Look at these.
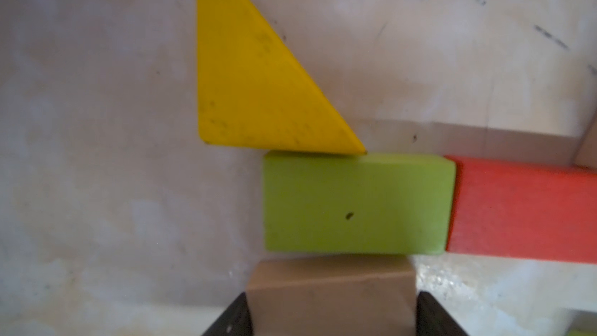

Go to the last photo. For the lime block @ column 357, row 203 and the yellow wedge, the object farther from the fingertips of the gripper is the yellow wedge.
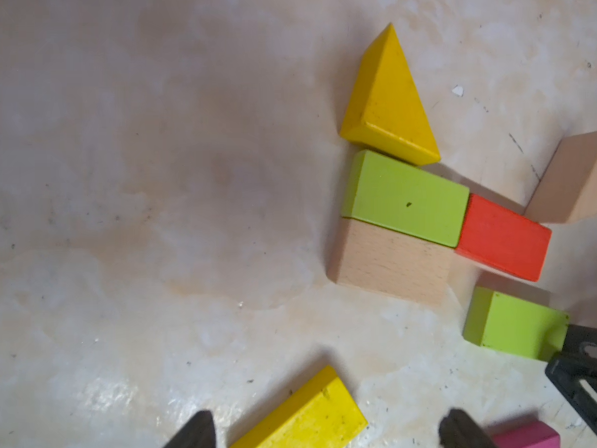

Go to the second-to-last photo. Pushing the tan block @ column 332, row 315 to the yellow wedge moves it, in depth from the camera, closer
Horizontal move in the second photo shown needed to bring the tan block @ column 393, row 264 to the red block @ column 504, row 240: right.
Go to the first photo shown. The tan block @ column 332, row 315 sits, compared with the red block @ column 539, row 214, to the left in the photo.
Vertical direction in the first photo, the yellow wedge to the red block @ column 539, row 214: down.
